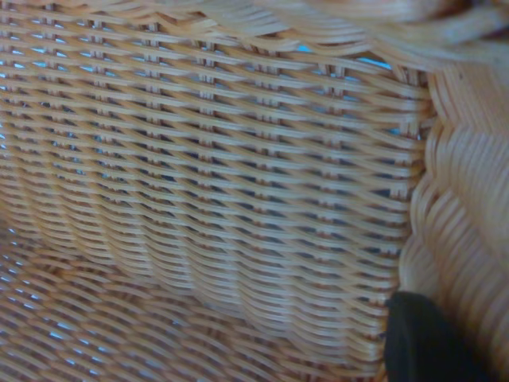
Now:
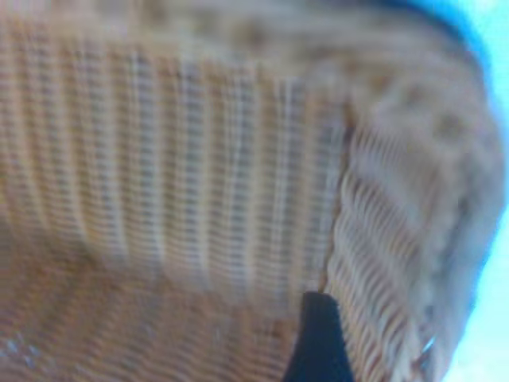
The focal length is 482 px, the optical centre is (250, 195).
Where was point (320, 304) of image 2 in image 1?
on the gripper
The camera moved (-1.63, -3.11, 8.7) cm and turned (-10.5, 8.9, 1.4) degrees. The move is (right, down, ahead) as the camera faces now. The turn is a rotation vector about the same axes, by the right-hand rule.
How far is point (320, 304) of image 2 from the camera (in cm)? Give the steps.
Match in image 1: it moves with the camera, so can't triangulate
Estimated depth ≈ 11.4 cm
